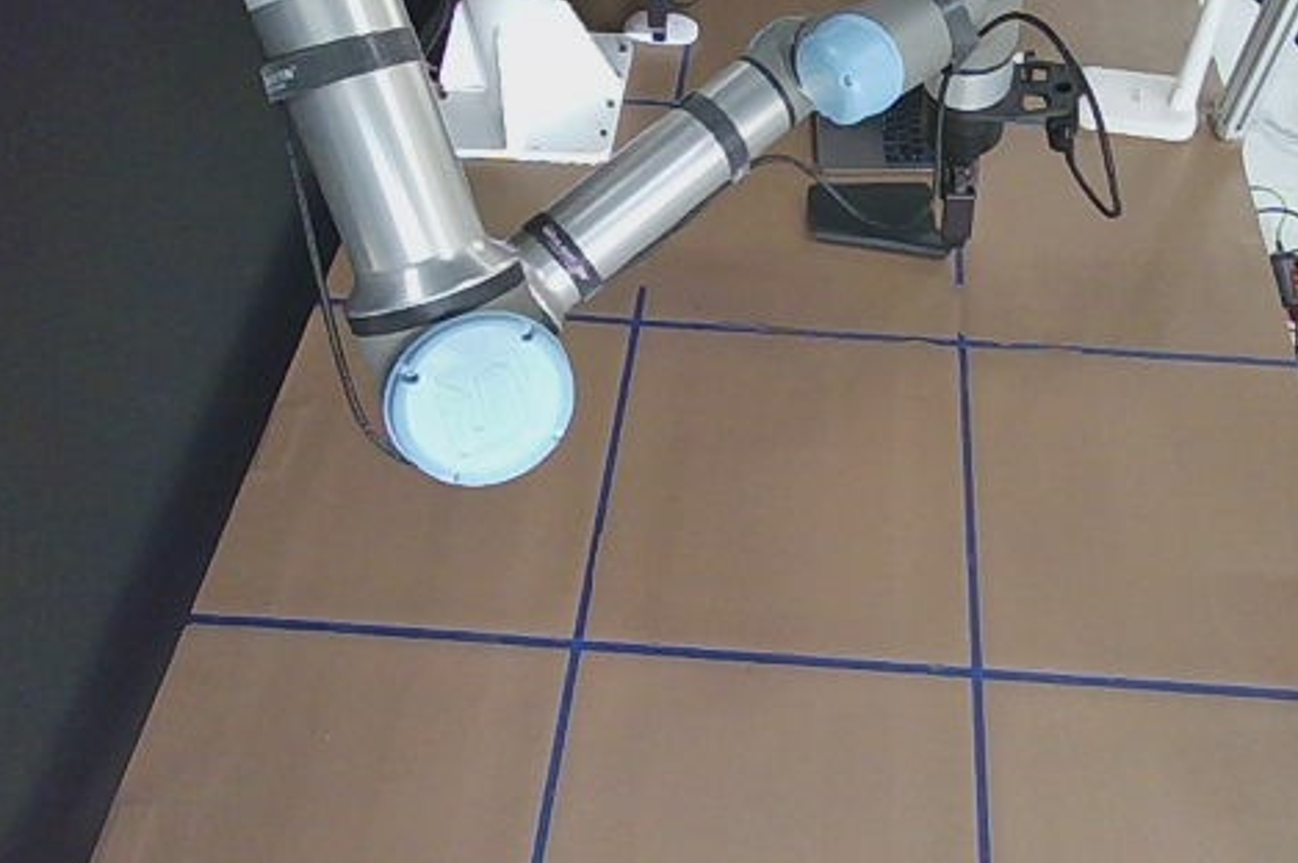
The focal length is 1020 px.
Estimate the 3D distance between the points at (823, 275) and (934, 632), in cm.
47.7
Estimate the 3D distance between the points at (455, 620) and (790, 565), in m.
0.345
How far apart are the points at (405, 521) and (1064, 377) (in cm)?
76.3
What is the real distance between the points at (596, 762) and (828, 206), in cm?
74.1
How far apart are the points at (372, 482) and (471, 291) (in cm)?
58.9
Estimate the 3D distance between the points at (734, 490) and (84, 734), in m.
0.705
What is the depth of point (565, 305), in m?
0.819
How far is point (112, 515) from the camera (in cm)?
105.7
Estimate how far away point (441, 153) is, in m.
0.632
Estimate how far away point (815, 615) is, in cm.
104.1
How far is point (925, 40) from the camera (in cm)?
75.8
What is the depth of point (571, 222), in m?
0.807
